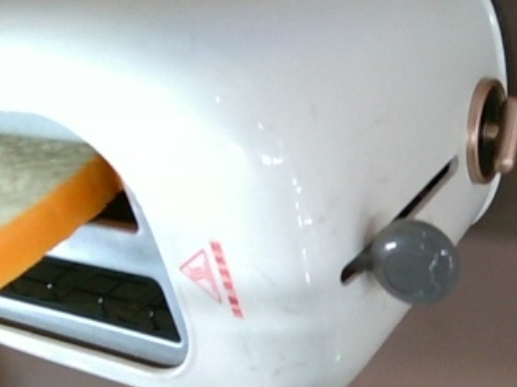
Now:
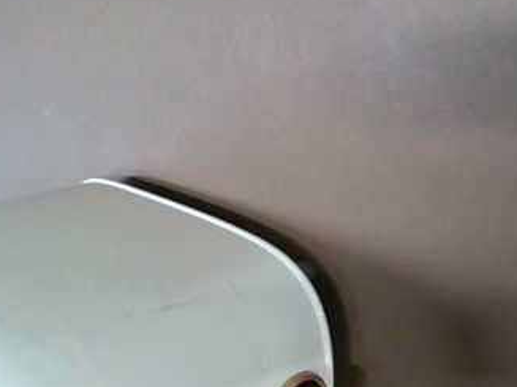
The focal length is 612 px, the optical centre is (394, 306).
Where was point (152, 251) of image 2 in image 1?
out of view
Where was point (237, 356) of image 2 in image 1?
[432, 40]
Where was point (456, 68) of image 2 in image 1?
out of view
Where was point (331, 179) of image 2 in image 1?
out of view
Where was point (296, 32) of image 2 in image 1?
out of view
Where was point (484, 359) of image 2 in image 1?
out of view
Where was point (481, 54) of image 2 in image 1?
out of view
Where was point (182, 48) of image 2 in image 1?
out of view
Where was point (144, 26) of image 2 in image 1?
out of view
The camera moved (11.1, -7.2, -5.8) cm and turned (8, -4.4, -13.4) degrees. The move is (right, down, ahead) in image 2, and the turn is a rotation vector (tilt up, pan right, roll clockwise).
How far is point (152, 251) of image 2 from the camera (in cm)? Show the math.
Same point in image 1: out of view, so can't triangulate
Depth ≈ 28.7 cm
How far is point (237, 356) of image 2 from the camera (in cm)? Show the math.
Same point in image 1: (432, 40)
Lens distortion: small
With the camera's turn undone = (432, 40) rotated by (-8, 4.4, 13.4) degrees = (525, 154)
Shift in x = 525 - 237 = 288 px
Pixels from centre = 525 - 394 = 131 px
Depth = (focal length · move right - pixels from centre · move ahead) / shift = (612 · 11.1 - 131 · (-5.8)) / 288 = (6793.2 - (-759.8)) / 288 = 7553 / 288 = 26.2 cm
